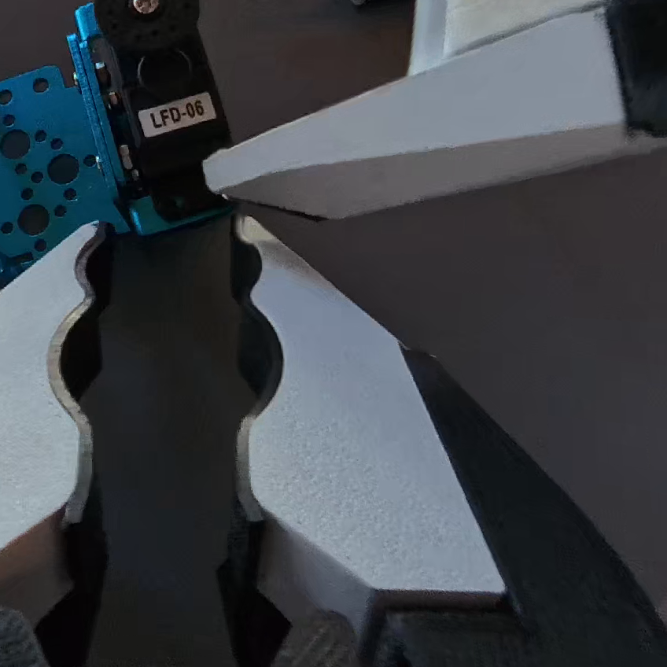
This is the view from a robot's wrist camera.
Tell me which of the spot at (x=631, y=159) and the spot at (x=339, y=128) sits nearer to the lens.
The spot at (x=339, y=128).
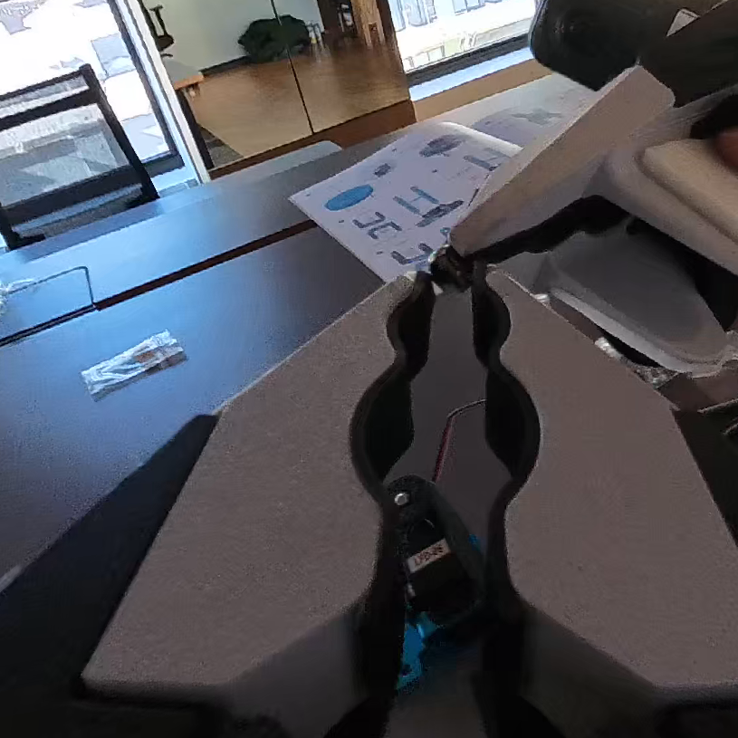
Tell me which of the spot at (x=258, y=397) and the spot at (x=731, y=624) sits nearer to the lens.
The spot at (x=731, y=624).
